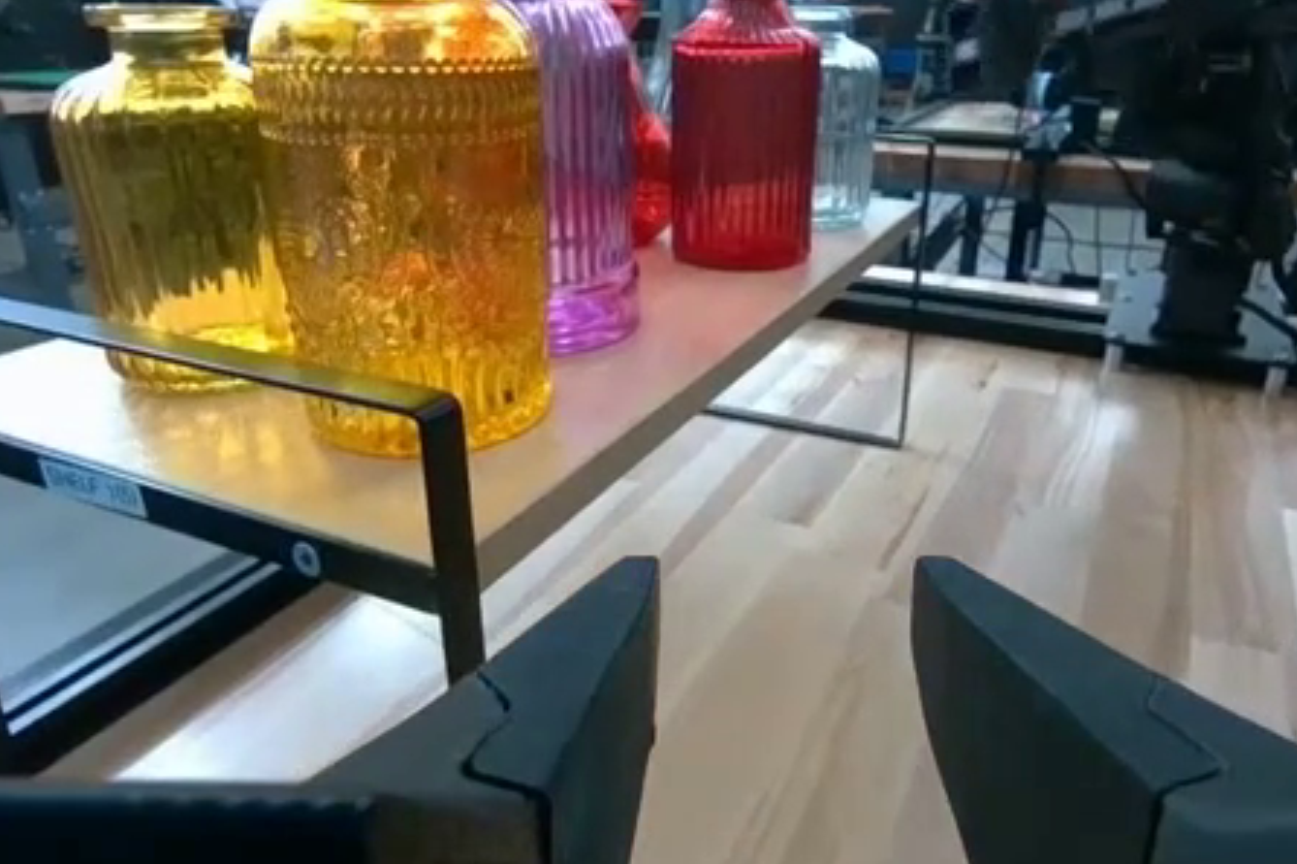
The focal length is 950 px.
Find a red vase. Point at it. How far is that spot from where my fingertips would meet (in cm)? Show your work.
Where the fingertips would meet: at (799, 600), depth ≈ 11.0 cm
Red vase: at (748, 53), depth ≈ 34.6 cm
Forward = object depth - fingertip depth = 34.6 - 11.0 = 23.6 cm
Right of the fingertips ≈ 0.3 cm
Down from the fingertips ≈ -16.0 cm
Distance = √(forward² + right² + down²) = √(23.6² + 0.3² + (-16.0)²) = 28.5 cm
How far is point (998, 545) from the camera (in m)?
0.468
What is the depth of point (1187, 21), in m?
0.472
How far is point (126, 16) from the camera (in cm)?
22.4
